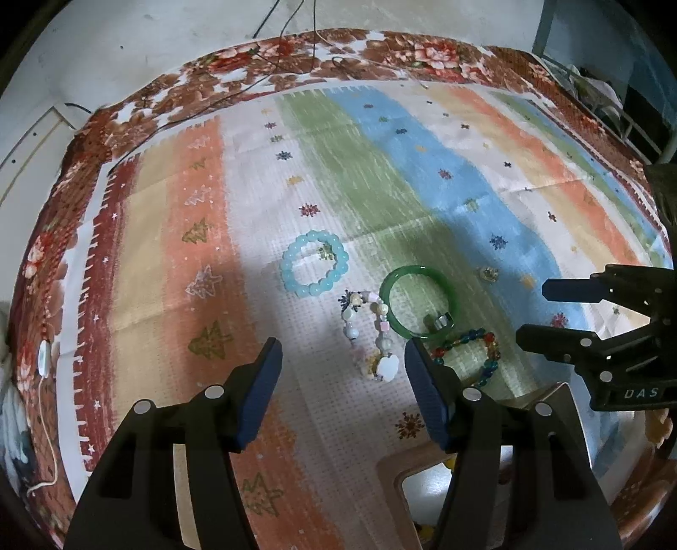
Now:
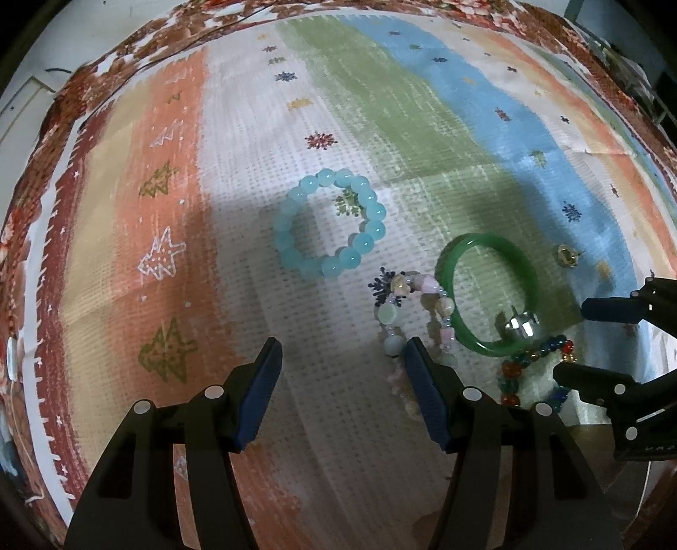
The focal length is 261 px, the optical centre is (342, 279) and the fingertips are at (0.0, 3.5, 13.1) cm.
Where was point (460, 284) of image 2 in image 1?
[397, 298]
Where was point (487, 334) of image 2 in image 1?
[417, 328]
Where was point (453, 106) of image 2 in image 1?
[405, 173]
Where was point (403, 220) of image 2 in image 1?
[360, 261]
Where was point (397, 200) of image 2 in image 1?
[357, 249]
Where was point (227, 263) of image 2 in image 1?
[252, 288]
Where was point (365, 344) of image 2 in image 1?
[336, 333]
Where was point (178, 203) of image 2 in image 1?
[215, 249]
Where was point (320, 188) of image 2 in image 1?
[309, 243]
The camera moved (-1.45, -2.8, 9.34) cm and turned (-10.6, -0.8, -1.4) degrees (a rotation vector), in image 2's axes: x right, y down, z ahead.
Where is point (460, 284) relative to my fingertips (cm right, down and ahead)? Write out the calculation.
In image 1: (397, 298)
Lens distortion: too large to triangulate
Depth by eye ≈ 13.8 cm
Right of the camera ≈ 6.8 cm
Down from the camera ≈ 0.3 cm
From the fingertips = (right, down, depth) - fingertips = (6.8, 0.3, 13.8) - (0.0, 3.5, 13.1) = (6.8, -3.2, 0.7) cm
Is that point where the fingertips would close? no
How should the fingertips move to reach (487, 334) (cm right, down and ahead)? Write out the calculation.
In image 1: (417, 328)
Lens distortion: too large to triangulate
Depth by eye ≈ 12.9 cm
Right of the camera ≈ 8.2 cm
Down from the camera ≈ 3.1 cm
From the fingertips = (right, down, depth) - fingertips = (8.2, 3.1, 12.9) - (0.0, 3.5, 13.1) = (8.2, -0.4, -0.2) cm
Is that point where the fingertips would close? no
